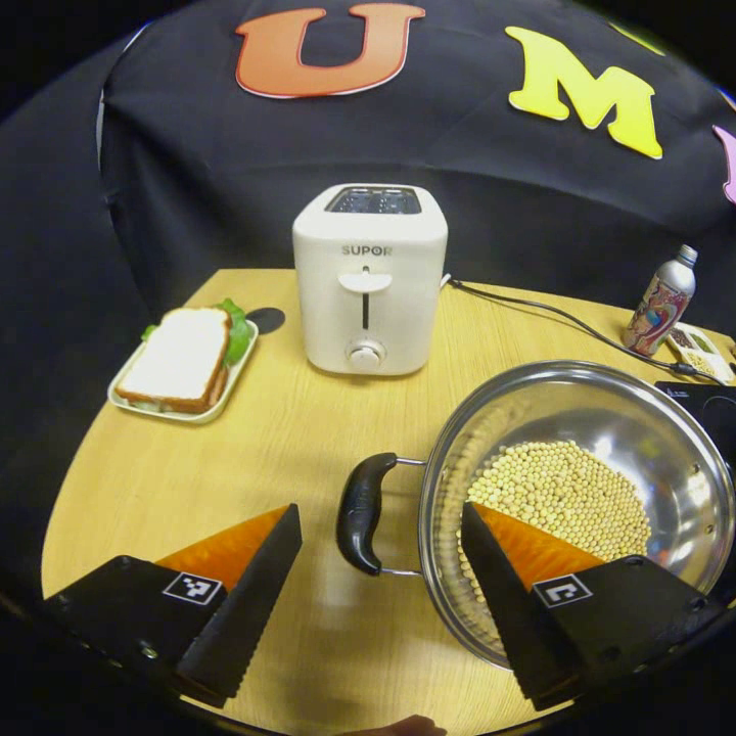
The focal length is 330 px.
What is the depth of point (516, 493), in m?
0.217
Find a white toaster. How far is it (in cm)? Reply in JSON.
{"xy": [372, 226], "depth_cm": 20.4}
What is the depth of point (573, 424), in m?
0.242
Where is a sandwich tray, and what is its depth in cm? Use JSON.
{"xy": [118, 400], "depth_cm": 22.0}
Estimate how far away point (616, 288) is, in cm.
56.2
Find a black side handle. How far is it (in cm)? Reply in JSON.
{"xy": [363, 492], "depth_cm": 14.2}
